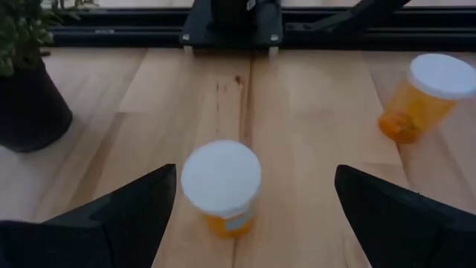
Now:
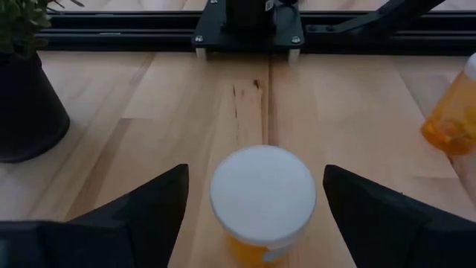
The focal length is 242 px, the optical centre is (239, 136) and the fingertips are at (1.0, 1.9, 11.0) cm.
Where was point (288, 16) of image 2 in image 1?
[270, 11]
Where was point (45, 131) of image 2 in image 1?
[51, 125]
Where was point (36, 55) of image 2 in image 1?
[42, 61]
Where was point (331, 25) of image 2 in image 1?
[308, 23]
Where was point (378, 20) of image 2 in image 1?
[350, 19]
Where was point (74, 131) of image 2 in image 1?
[76, 124]
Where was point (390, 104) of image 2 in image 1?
[355, 98]
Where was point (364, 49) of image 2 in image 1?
[339, 45]
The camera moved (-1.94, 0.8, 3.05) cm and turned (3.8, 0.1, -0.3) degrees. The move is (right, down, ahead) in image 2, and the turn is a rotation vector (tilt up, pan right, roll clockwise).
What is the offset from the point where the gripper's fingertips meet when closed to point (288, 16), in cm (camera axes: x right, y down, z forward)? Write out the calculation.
Match in image 1: (270, 11)
Lens distortion: small
Without the rotation = (270, 11) rotated by (-3.8, -0.1, 0.3) degrees = (269, 31)
Disparity in x = 269 - 288 = -19 px
Pixels from centre = 269 - 239 = 30 px
Depth = (focal length * move right - pixels from centre * move ahead) / disparity = (242 * (-1.94) - 30 * 3.05) / (-19) = (-469.48 - 91.5) / (-19) = -560.98 / (-19) = 29.5 cm
Right of the camera ~ 6.0 cm
Down from the camera ~ -14.8 cm
Offset = (right, down, depth) - fingertips = (6.0, -14.8, 29.5) - (1.0, 1.9, 11.0) = (5.0, -16.7, 18.5) cm
Between the fingers? no
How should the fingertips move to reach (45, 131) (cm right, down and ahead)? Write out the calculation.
Match in image 1: (51, 125)
Lens distortion: small
Without the rotation = (51, 125) rotated by (-3.8, -0.1, 0.3) degrees = (51, 140)
Disparity in y = 140 - 131 = 9 px, too small to triangulate
Estimated depth ~ 19.6 cm
Right of the camera ~ -16.0 cm
Down from the camera ~ -0.4 cm
Offset = (right, down, depth) - fingertips = (-16.0, -0.4, 19.6) - (1.0, 1.9, 11.0) = (-17.0, -2.3, 8.6) cm
Between the fingers? no
